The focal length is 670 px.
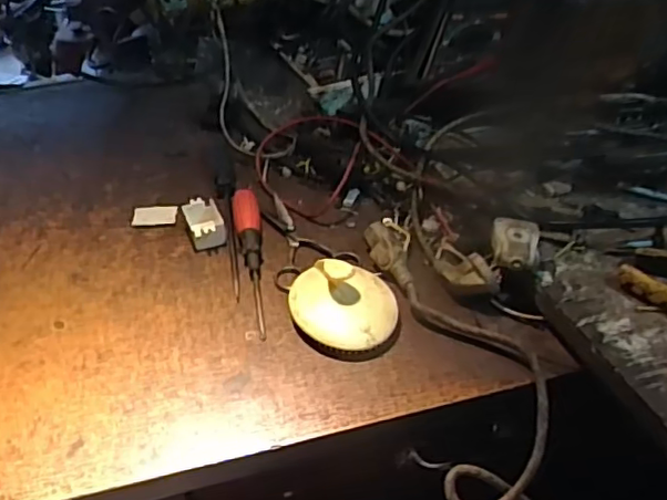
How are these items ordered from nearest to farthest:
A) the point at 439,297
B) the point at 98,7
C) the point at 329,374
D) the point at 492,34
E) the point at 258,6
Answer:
1. the point at 329,374
2. the point at 439,297
3. the point at 492,34
4. the point at 258,6
5. the point at 98,7

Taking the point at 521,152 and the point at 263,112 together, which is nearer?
the point at 521,152

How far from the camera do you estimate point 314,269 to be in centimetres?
54.6

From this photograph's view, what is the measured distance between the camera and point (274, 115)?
78.8cm

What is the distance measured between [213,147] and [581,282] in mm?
403

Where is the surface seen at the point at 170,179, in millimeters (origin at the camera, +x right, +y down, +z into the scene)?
(-165, -71, 673)

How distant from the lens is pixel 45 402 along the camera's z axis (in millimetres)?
453

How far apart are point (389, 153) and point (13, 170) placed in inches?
15.41

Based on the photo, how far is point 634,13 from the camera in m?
0.804

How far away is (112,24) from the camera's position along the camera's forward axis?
2.431 meters

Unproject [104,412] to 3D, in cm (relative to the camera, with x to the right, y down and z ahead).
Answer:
(-15.3, 10.8, 44.6)

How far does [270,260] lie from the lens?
0.573 meters

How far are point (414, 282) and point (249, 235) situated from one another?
14.6 cm

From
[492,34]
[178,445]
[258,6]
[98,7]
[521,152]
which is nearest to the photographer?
[178,445]

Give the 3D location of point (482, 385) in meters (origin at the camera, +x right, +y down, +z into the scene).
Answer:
(0.104, 0.094, 0.464)

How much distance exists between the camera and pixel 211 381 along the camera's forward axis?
467 millimetres

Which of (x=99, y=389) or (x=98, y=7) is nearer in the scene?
(x=99, y=389)

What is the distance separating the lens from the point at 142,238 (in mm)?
603

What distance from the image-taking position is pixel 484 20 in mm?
748

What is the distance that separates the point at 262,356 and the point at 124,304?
127mm

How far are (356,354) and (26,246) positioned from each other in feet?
1.049

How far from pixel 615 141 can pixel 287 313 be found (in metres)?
0.385
